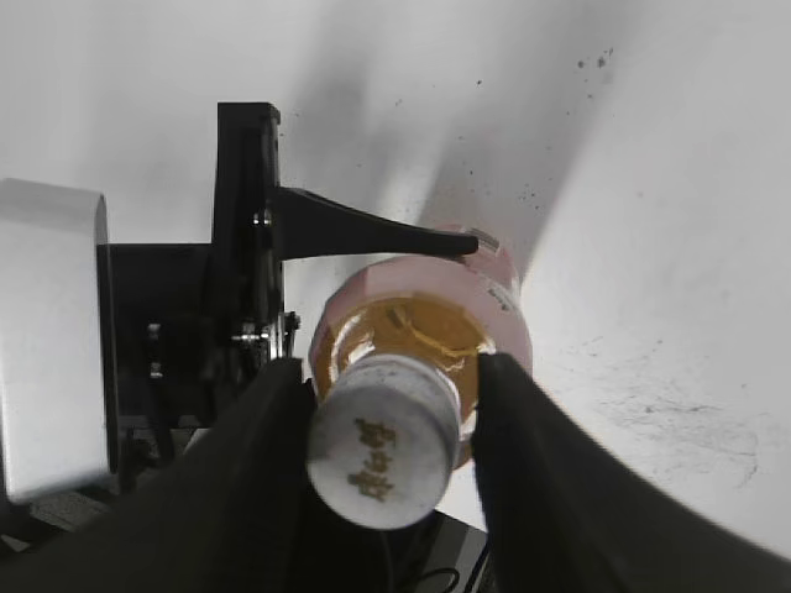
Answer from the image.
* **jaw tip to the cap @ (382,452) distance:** 1.1 cm
